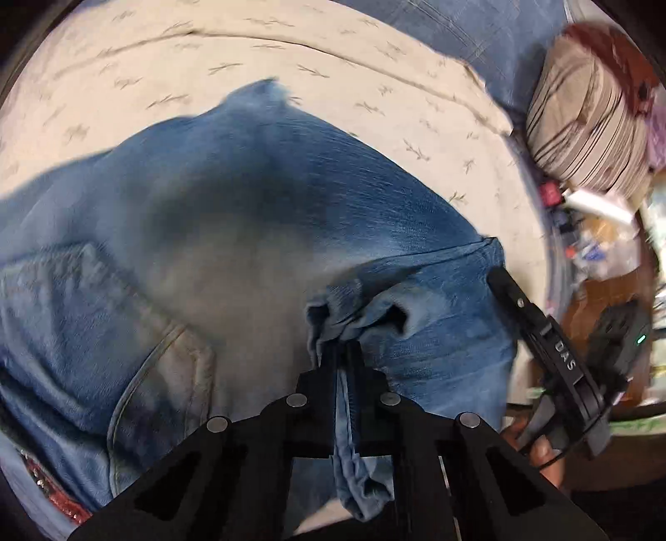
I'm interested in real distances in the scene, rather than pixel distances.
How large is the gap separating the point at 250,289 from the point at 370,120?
158mm

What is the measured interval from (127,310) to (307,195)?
4.21 inches

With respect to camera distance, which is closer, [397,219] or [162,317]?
[162,317]

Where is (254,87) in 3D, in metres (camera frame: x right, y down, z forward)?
(-0.053, -0.126, 0.124)

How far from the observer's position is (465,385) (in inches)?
5.28

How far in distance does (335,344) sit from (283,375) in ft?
0.10

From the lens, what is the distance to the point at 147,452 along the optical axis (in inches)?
3.00

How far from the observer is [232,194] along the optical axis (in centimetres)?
11.5

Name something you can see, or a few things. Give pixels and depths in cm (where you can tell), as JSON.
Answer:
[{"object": "cream bedsheet", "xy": [354, 83]}, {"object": "striped pillow", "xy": [582, 125]}, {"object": "back pocket", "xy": [138, 353], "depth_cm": 8.4}]

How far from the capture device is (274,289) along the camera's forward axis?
11.8 centimetres

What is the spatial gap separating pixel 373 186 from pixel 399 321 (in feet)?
0.26

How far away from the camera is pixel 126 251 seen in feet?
0.29

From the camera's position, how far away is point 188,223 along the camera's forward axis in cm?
10.4

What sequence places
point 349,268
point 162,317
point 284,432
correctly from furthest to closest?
point 349,268
point 162,317
point 284,432

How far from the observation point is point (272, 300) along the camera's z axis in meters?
0.12

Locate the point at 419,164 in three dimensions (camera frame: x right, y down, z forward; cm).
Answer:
(7.0, -10.0, 19.2)

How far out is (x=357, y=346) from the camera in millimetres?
109

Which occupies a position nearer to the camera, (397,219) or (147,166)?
(147,166)
